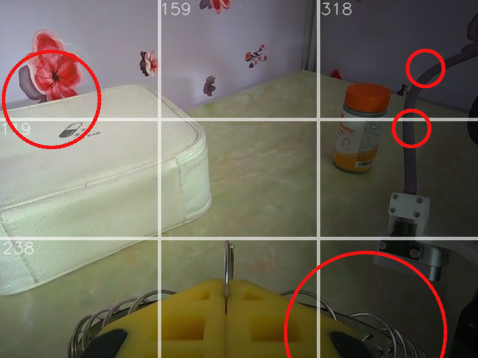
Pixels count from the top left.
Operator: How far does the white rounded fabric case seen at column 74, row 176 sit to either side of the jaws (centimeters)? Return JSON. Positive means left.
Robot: {"left_cm": 13.9}
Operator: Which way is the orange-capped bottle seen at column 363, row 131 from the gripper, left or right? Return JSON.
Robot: {"result": "right"}
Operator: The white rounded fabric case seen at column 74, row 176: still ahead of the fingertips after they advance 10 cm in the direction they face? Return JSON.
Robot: {"result": true}
